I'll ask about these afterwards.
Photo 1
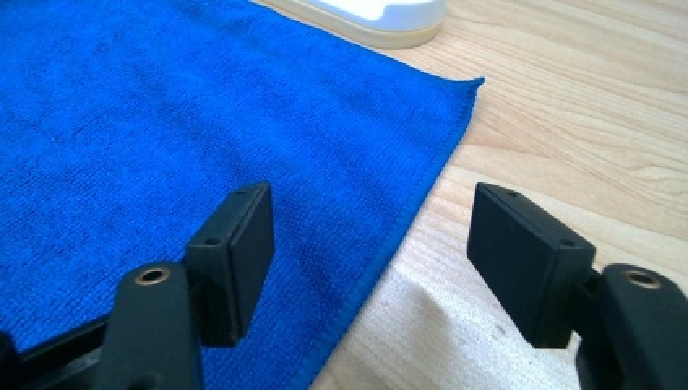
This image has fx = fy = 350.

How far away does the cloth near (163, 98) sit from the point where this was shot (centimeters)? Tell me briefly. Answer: About 17.6 centimetres from the camera.
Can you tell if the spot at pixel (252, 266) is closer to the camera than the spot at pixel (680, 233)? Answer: Yes.
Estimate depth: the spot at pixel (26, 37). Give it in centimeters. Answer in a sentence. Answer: It's roughly 20.4 centimetres from the lens.
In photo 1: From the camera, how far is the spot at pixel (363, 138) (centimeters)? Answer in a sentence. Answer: It's about 16.1 centimetres away.
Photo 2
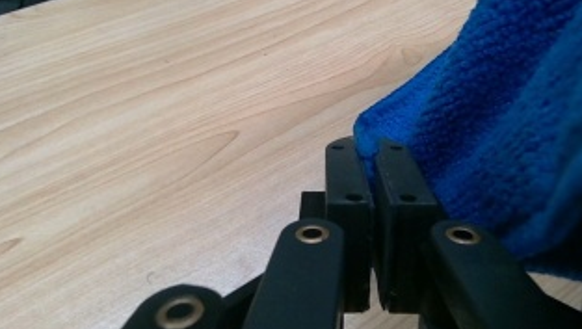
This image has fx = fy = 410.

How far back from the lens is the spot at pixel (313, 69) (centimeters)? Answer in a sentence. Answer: The camera is 22.0 centimetres from the spot at pixel (313, 69).
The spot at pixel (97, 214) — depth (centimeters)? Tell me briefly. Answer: 17.7 centimetres or so.
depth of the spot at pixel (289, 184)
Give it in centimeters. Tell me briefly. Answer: Somewhere near 17.8 centimetres.
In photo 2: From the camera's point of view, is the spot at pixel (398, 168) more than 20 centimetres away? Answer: No.
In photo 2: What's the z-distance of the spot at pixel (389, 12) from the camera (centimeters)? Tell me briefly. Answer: About 24.6 centimetres.
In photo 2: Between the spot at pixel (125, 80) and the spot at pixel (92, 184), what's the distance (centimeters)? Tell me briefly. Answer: Roughly 6.7 centimetres in a straight line.
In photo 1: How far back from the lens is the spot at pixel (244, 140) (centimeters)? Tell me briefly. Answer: Estimated at 16.0 centimetres.
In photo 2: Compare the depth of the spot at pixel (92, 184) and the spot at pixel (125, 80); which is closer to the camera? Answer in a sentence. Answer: The spot at pixel (92, 184) is closer to the camera.
